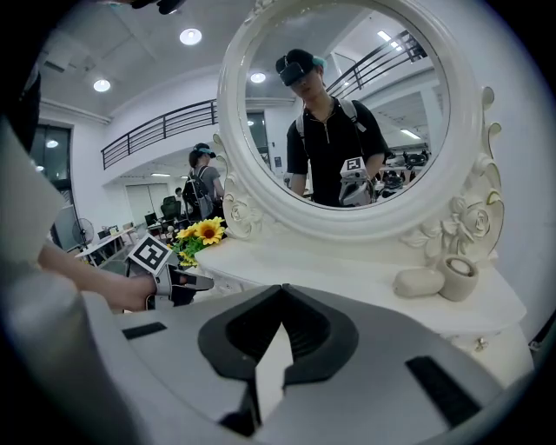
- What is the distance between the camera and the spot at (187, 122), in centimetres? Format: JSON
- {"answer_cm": 266.4}
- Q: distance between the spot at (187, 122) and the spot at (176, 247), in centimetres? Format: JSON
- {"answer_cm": 426.4}
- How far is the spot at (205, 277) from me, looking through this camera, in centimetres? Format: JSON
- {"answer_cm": 26.4}
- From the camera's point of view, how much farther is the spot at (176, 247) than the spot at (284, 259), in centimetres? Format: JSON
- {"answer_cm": 8.9}
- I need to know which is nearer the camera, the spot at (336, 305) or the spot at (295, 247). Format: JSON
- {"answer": "spot at (336, 305)"}
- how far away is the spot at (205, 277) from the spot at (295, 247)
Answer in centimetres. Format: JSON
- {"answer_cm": 22.0}
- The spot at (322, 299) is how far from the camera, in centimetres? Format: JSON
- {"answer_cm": 7.7}
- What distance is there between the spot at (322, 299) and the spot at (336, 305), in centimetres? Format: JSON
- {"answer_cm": 1.1}
